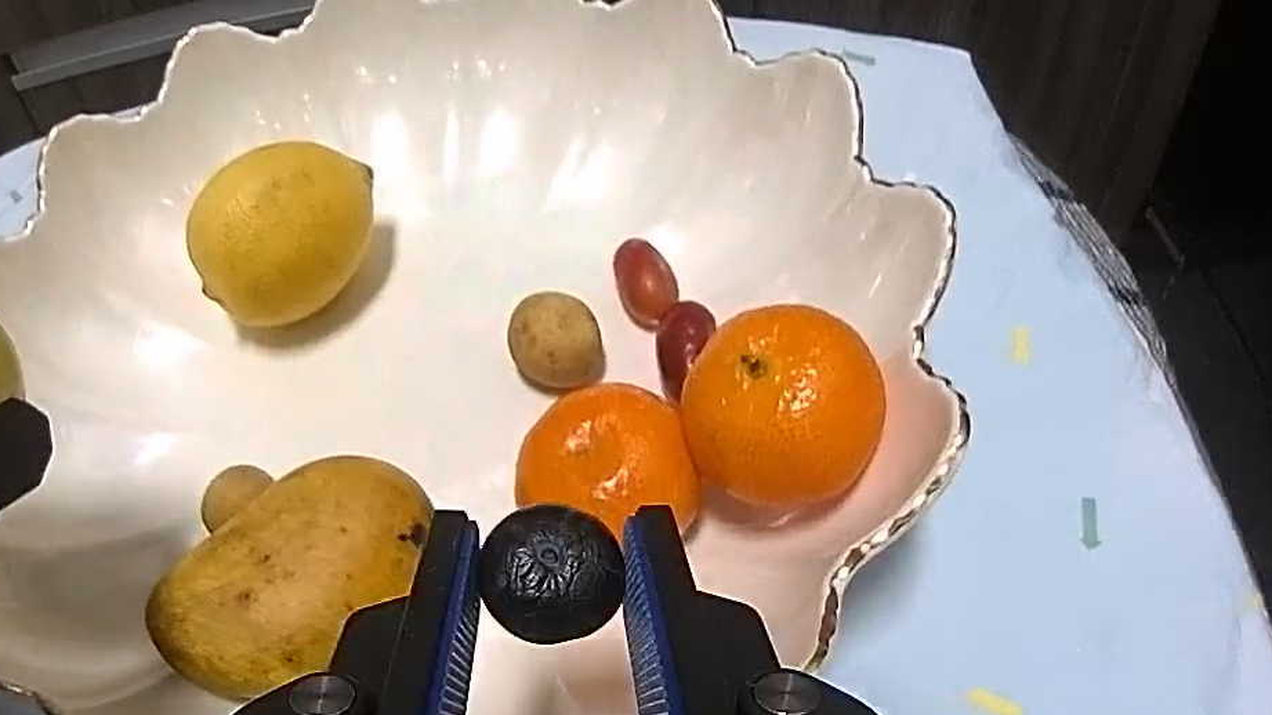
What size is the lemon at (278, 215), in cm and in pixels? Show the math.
True size ≈ 5.6 cm
Endpoints: (278, 142), (278, 326)
Size in the image = 326 - 142 = 184 px
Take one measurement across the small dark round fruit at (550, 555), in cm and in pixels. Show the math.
True size ≈ 2.0 cm
Endpoints: (547, 504), (556, 642)
Size in the image = sqrt((556 - 547)^2 + (642 - 504)^2) = 138 px
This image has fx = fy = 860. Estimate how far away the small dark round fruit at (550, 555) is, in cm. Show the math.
Depth = focal length * true size / size in the image = 860 * 2.0 / 138 = 12.5 cm
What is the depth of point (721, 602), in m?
0.10
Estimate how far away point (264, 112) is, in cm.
29.5
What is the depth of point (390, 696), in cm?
7.8
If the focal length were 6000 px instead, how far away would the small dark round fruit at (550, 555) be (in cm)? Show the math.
Depth = focal length * true size / size in the image = 6000 * 2.0 / 138 = 87.0 cm
